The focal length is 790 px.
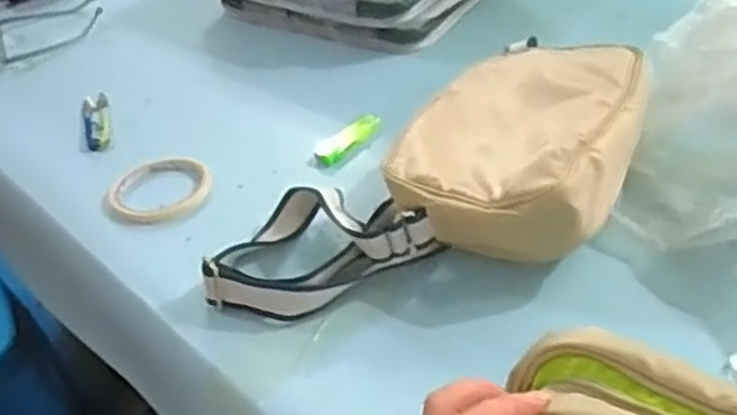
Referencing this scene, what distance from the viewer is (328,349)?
1.846 ft

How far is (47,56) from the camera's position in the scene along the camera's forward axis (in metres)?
0.971

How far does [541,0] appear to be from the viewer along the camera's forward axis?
93.5 centimetres

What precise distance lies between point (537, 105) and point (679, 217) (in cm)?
13.8

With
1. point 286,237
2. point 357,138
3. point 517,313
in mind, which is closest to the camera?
point 517,313

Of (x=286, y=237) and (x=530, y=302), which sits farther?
(x=286, y=237)

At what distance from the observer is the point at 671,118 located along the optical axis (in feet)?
2.191

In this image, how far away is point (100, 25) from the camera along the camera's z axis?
1.008 meters

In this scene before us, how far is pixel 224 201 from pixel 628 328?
0.359 m

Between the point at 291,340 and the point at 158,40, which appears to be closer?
the point at 291,340

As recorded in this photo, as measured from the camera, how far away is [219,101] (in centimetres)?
82.3

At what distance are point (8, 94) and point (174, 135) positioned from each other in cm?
25.6

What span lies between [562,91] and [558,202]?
0.137 m

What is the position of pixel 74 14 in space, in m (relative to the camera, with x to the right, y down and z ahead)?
(-0.391, -0.257, 1.038)

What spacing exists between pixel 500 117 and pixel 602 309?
0.564 feet

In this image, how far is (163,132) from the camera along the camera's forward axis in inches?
31.07

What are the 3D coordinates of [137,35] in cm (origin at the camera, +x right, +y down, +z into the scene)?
(-28.5, -21.2, 96.5)

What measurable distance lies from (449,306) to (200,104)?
380 mm

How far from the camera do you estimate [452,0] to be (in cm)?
90.3

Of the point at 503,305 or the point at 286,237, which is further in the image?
the point at 286,237

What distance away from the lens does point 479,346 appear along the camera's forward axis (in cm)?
55.2

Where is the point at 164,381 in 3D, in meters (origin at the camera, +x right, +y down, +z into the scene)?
(-0.161, 0.137, 0.618)

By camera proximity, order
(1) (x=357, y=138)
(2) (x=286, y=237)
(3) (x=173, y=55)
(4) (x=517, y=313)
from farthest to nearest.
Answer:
1. (3) (x=173, y=55)
2. (1) (x=357, y=138)
3. (2) (x=286, y=237)
4. (4) (x=517, y=313)
